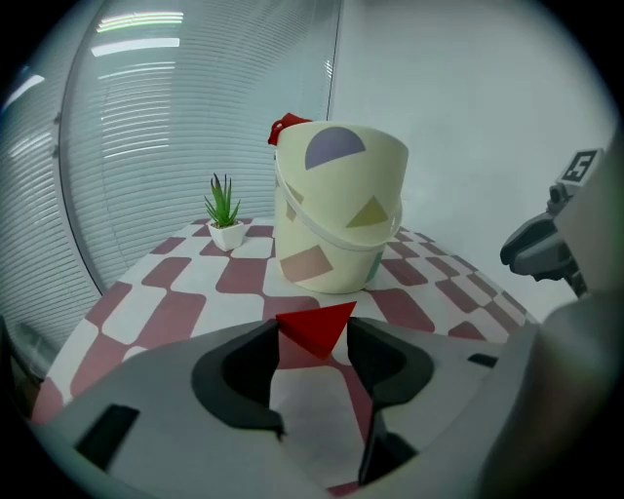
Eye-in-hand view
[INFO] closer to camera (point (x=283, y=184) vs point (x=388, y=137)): point (x=388, y=137)
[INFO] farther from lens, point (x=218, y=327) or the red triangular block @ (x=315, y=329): point (x=218, y=327)
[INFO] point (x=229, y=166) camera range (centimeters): 46.8
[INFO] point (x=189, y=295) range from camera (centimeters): 15.1
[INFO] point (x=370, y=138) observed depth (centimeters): 10.6
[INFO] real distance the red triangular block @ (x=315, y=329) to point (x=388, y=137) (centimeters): 17.3
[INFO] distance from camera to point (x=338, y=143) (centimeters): 11.1
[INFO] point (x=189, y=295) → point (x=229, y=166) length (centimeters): 51.3
